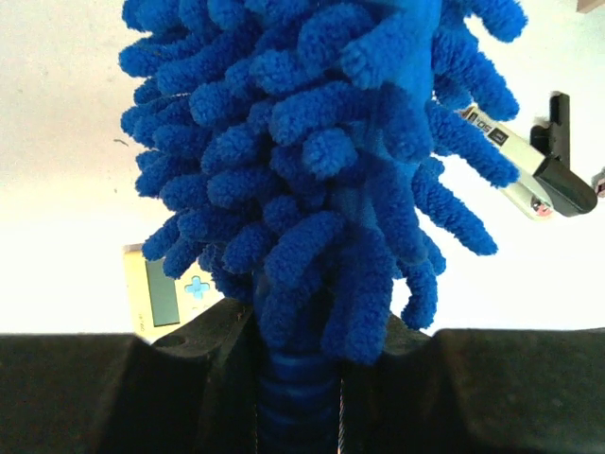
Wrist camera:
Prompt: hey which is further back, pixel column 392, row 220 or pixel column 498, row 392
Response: Pixel column 392, row 220

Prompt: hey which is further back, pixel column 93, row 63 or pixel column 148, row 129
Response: Pixel column 93, row 63

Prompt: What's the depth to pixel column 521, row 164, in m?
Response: Around 0.339 m

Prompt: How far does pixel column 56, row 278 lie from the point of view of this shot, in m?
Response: Around 0.323 m

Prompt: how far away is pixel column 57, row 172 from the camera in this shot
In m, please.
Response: Around 0.322 m

